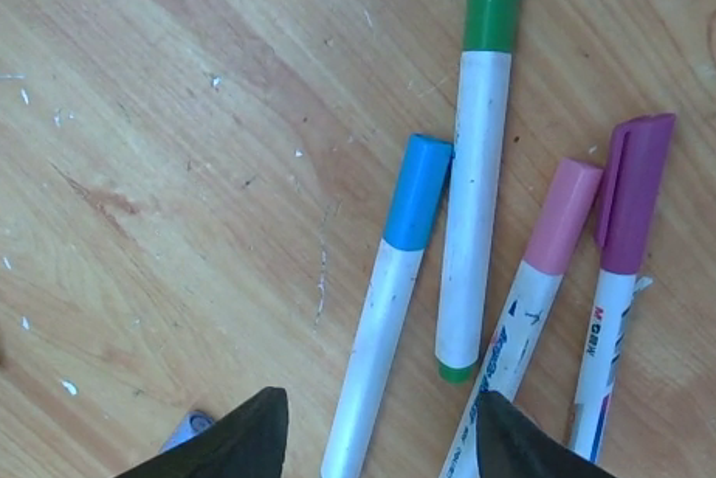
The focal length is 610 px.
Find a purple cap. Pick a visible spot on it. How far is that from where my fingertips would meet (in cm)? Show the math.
Where the fingertips would meet: at (380, 406), depth ≈ 14.9 cm
Purple cap: at (639, 143), depth ≈ 15.2 cm
Forward = object depth - fingertip depth = 15.2 - 14.9 = 0.3 cm
Right of the fingertips ≈ 6.5 cm
Down from the fingertips ≈ -6.6 cm
Distance = sqrt(forward^2 + right^2 + down^2) = sqrt(0.3^2 + 6.5^2 + (-6.6)^2) = 9.3 cm
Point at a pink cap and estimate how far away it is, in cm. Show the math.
Position in the image: (577, 179)
Opposite edges: (542, 272), (583, 163)
Size in pixels = sqrt((583 - 542)^2 + (272 - 163)^2) = 116 px
Actual size ≈ 3.0 cm
Depth = focal length * actual size / size in pixels = 610 * 3.0 / 116 = 15.8 cm
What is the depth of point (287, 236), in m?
0.182
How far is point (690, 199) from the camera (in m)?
0.165
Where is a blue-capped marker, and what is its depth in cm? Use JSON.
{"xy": [430, 155], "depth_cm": 15.9}
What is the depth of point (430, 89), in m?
0.162
